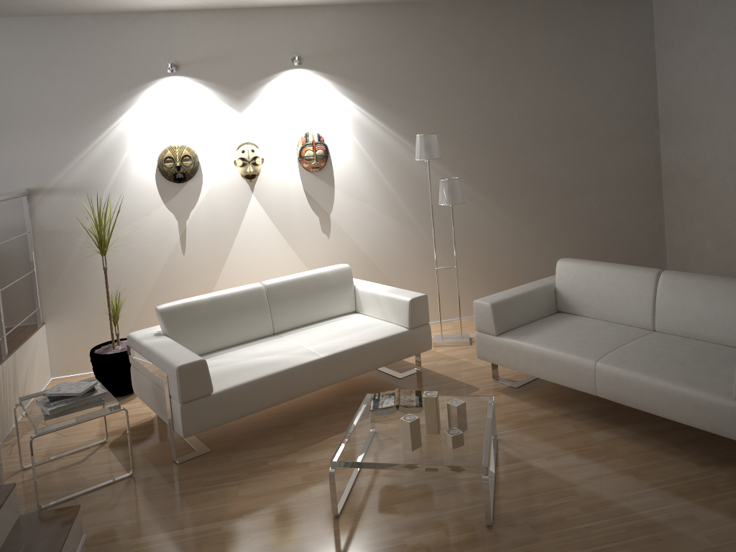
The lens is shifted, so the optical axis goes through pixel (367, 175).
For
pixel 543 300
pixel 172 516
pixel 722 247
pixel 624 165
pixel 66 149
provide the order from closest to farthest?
pixel 172 516 → pixel 543 300 → pixel 66 149 → pixel 722 247 → pixel 624 165

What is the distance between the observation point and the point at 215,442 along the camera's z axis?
363 centimetres

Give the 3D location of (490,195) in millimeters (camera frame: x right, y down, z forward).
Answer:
(1092, 177, 5607)

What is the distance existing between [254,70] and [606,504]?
385 cm

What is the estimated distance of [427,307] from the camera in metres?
4.30

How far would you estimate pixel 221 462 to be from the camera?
11.1 feet

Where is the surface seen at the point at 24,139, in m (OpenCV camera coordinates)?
(-2.63, -0.28, 4.81)

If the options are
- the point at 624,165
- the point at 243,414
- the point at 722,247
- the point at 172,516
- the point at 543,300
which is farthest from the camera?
the point at 624,165

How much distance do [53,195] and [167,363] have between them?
7.21ft

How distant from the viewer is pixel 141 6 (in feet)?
15.5

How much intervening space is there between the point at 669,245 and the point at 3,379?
555 centimetres

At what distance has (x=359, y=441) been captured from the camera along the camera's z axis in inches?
117

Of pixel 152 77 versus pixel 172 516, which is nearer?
pixel 172 516

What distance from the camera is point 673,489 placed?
9.23ft

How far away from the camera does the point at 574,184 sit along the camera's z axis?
5770 mm

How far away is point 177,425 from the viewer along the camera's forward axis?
334 centimetres

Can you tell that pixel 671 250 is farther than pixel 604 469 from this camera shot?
Yes

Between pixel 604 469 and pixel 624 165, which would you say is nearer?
pixel 604 469

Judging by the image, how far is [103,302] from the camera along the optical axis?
4.98 meters

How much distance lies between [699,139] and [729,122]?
0.37 m

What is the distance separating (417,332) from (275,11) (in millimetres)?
2790

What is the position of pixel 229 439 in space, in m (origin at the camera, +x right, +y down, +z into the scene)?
(-0.80, 1.53, 3.65)

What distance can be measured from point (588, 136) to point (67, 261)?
4.57m
